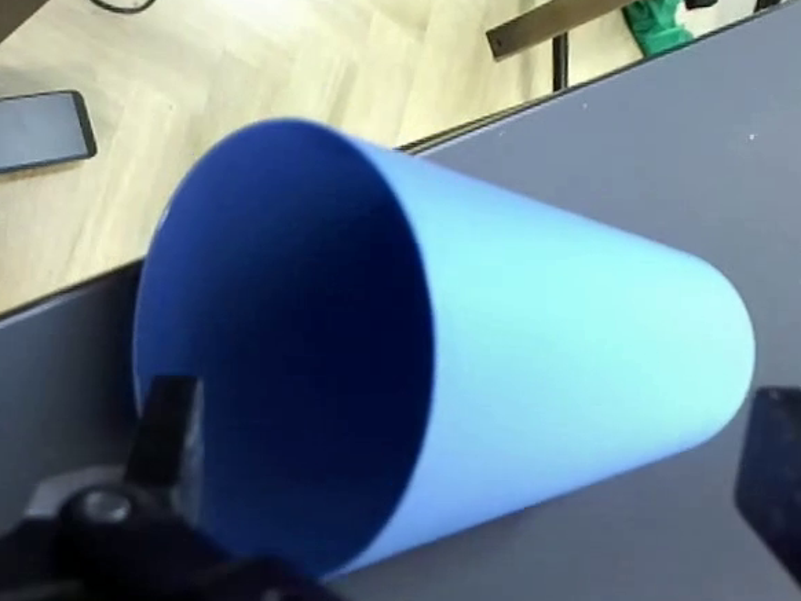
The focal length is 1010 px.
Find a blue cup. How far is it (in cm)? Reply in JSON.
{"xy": [456, 351], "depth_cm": 15.9}
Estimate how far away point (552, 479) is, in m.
0.201
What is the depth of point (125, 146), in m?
1.098
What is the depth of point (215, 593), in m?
0.093
